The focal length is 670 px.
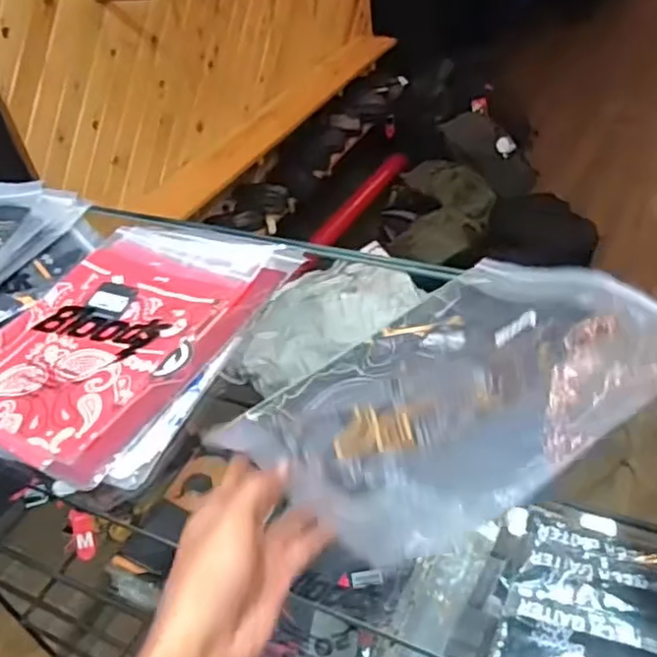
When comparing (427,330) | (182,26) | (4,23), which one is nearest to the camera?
(427,330)

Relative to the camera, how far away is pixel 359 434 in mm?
507

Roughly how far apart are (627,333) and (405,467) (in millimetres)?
217

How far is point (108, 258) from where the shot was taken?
788 mm

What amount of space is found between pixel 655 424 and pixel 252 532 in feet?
5.63

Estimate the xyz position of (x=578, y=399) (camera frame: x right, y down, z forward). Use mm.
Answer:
(181, 52, 478)

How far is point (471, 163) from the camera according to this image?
8.997 feet

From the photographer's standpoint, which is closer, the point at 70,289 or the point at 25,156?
the point at 70,289

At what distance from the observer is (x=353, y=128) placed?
110.63 inches

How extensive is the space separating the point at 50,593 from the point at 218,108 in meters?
1.79

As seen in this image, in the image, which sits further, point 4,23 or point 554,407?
point 4,23

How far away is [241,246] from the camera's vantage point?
773 millimetres

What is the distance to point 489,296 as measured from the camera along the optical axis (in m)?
0.65

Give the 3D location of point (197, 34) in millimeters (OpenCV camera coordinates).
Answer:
(-423, -946, 2246)

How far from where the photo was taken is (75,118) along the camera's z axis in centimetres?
187.4

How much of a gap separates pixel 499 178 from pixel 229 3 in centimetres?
121.7

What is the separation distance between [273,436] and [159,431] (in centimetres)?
12.0

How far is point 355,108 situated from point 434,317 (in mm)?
2338

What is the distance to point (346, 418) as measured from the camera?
1.735 feet

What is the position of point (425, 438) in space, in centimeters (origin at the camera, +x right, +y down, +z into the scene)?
(7.0, 8.0, 47.8)

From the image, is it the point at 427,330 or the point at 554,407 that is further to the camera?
the point at 427,330

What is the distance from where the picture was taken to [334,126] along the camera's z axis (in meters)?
2.74

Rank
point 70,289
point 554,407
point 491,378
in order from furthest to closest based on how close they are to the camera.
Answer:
point 70,289 → point 491,378 → point 554,407
